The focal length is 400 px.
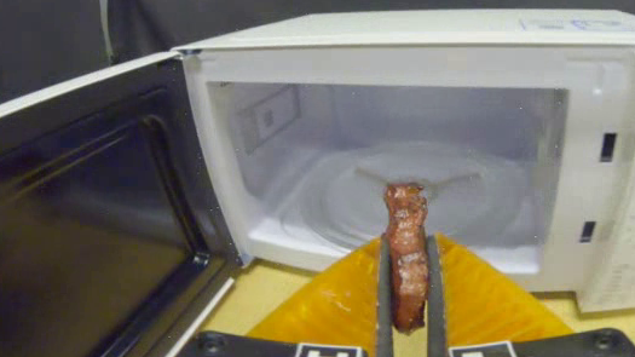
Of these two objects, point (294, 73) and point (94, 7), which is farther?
point (94, 7)

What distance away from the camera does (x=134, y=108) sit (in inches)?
9.94

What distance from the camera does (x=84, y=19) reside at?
688 mm

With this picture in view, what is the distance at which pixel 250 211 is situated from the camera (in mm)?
384

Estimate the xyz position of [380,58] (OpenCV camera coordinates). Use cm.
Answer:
(3.9, -8.7, 23.5)

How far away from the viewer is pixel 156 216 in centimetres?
29.8

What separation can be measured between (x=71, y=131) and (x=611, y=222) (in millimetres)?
355

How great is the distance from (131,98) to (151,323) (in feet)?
0.649

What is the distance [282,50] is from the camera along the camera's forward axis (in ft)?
0.859

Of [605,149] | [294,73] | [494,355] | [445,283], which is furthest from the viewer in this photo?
[294,73]

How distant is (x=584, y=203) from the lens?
0.228 meters

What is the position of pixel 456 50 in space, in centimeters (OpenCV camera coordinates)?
(8.4, -8.6, 21.1)

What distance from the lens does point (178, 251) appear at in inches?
12.90

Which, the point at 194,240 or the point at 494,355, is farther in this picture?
the point at 194,240

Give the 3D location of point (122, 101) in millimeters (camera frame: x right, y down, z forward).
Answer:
(-136, -50, 240)

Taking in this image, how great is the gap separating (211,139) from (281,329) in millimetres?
247

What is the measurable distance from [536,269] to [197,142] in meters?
0.307

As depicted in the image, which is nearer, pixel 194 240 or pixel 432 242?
pixel 432 242

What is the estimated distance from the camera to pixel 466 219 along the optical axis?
1.213 feet

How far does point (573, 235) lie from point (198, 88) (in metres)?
0.320

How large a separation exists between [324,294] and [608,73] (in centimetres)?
20.6

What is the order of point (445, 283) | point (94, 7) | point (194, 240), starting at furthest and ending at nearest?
point (94, 7) → point (194, 240) → point (445, 283)

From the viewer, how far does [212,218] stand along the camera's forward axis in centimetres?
35.3
